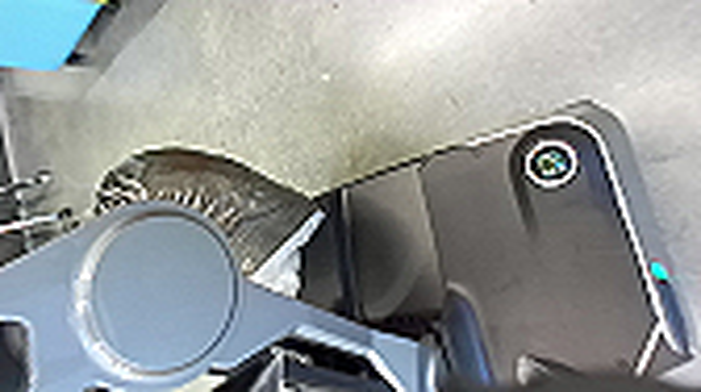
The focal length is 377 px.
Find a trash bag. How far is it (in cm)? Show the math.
Pixel: (210, 198)
Endpoints: (117, 169), (289, 234)
Apparent size = √((289 − 117)² + (234 − 169)²) = 184 px
Actual size ≈ 23.5 cm
Distance = focal length × actual size / apparent size = 377 × 23.5 / 184 = 48.1 cm
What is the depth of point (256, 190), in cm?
51.4
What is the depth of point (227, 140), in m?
1.256
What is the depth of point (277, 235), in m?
0.523
